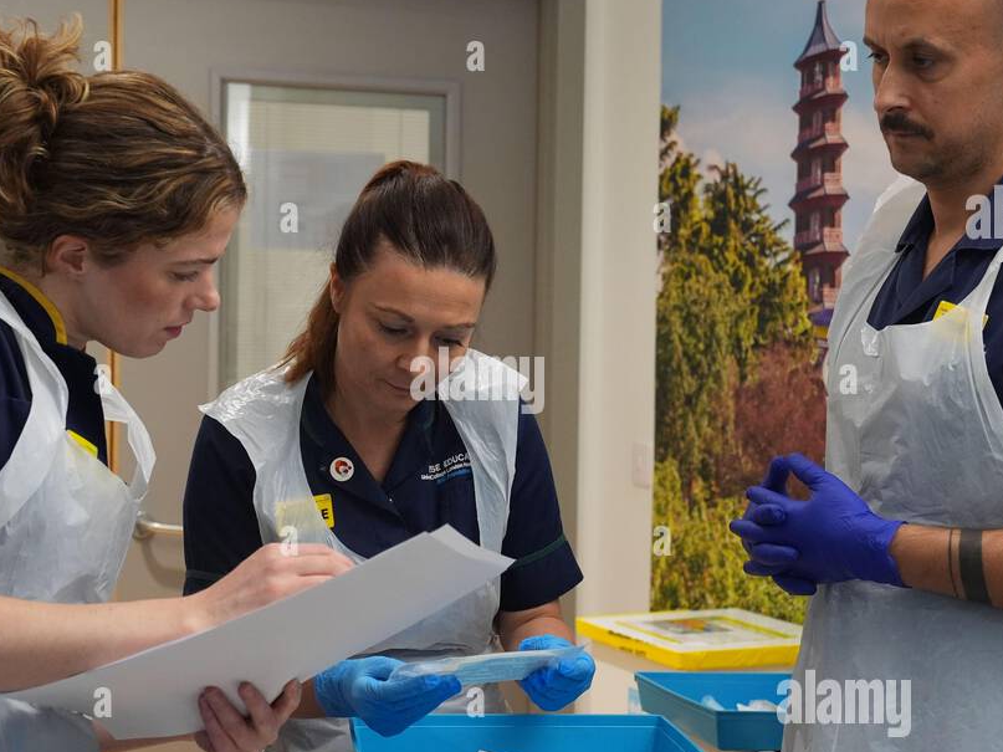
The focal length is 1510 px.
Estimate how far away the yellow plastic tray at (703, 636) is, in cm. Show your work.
Endpoints: (577, 633), (801, 633)
True size: about 35.7 cm
Apparent size = 801 - 577 = 224 px
Distance from the camera = focal length * true size / apparent size = 1510 * 35.7 / 224 = 240.7 cm
